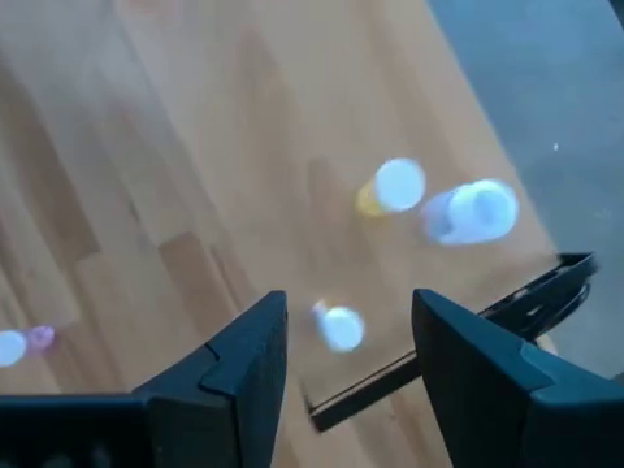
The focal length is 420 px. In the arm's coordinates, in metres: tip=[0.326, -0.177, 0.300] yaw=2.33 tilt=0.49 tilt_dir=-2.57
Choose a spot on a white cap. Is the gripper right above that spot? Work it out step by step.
White cap: at (5, 346)
Where the gripper would land: (307, 294)
Offset right in the image ≈ -0.227 m
Offset up in the image ≈ -0.043 m
Image right, in the arm's axes = (cos(yaw), sin(yaw)) = (cos(2.33), sin(2.33)) = (-0.688, 0.725)
Image up, in the arm's axes = (-sin(yaw), cos(yaw)) = (-0.725, -0.688)
Move = offset right × image right + offset up × image up = -0.227 × (-0.688, 0.725) + (-0.043) × (-0.725, -0.688) = (0.187, -0.135) m
Target = tip + move = (0.326, -0.177) + (0.187, -0.135) = (0.513, -0.312) m
Distance to move = √(0.187² + (-0.135)²) = 0.231 m
Lined up (within 0.02 m)? 0.231 ≥ 0.02, so no
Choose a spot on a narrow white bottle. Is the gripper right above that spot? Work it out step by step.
Narrow white bottle: at (471, 213)
Where the gripper would land: (307, 294)
Offset right in the image ≈ 0.084 m
Offset up in the image ≈ 0.045 m
Image right, in the arm's axes = (cos(yaw), sin(yaw)) = (cos(2.33), sin(2.33)) = (-0.688, 0.725)
Image up, in the arm's axes = (-sin(yaw), cos(yaw)) = (-0.725, -0.688)
Move = offset right × image right + offset up × image up = 0.084 × (-0.688, 0.725) + 0.045 × (-0.725, -0.688) = (-0.090, 0.030) m
Target = tip + move = (0.326, -0.177) + (-0.090, 0.030) = (0.236, -0.147) m
Distance to move = √((-0.090)² + 0.030²) = 0.095 m
Lined up (within 0.02 m)? 0.095 ≥ 0.02, so no
